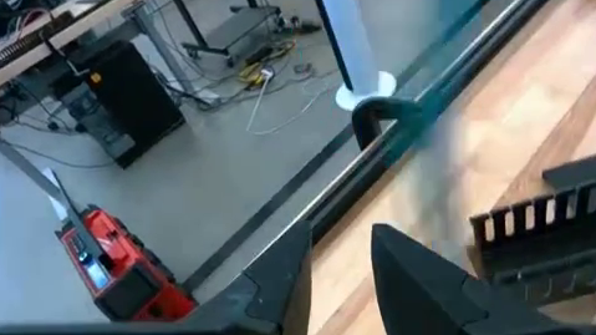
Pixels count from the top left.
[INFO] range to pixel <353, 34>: 6 feet
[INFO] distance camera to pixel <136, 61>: 7 feet
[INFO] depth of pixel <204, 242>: 6 feet
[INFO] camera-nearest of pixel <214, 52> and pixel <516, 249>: Pixel <516, 249>
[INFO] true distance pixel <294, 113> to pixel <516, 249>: 6 feet
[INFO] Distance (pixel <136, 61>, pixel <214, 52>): 2 feet
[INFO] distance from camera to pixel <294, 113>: 7 feet
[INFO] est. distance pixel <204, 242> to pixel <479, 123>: 5 feet
